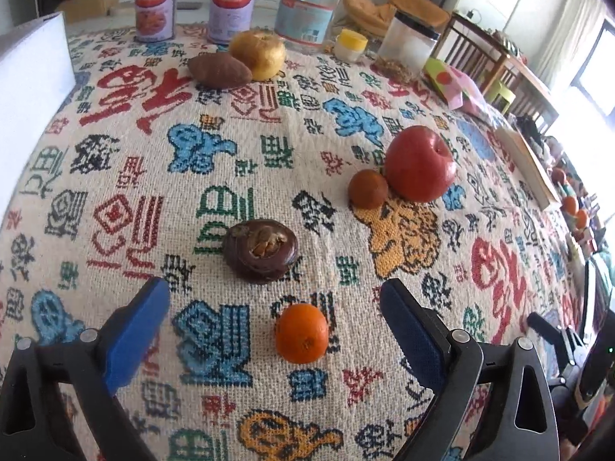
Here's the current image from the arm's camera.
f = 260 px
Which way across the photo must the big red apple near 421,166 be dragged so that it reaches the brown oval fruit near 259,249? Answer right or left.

left

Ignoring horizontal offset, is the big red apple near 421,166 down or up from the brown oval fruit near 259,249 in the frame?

up

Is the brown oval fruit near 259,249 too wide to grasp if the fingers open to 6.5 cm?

no

